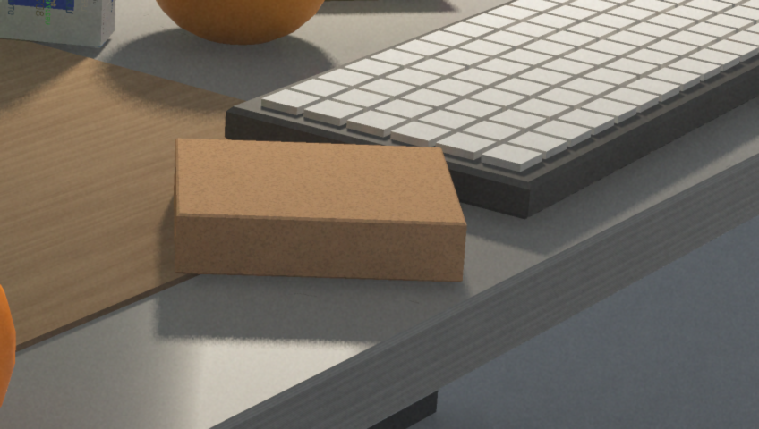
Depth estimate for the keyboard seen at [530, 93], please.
96.8 cm, roughly.
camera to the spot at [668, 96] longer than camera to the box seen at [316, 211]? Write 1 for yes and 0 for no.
1
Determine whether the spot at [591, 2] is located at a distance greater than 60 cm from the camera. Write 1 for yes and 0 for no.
1
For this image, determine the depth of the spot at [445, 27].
Around 106.2 cm.
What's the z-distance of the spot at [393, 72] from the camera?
I'd say 98.7 cm.
